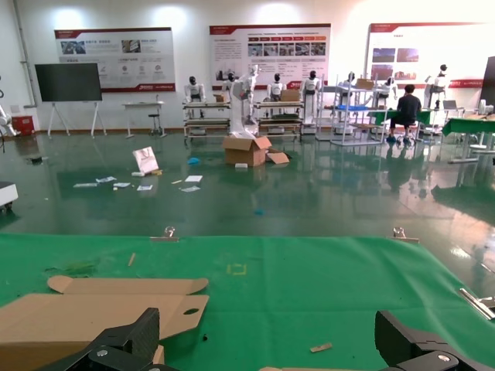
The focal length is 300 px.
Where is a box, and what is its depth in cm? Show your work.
Pixel: (241, 150)
Opposite edges: (225, 151), (265, 152)
Size in pixels = sqrt((265 - 225)^2 + (152 - 151)^2) = 40 px
Physical size: about 59.4 cm
Distance = focal length * physical size / size in pixels = 300 * 59.4 / 40 = 445.5 cm
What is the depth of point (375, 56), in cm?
675.3
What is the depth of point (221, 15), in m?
6.862
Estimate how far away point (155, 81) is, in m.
7.265
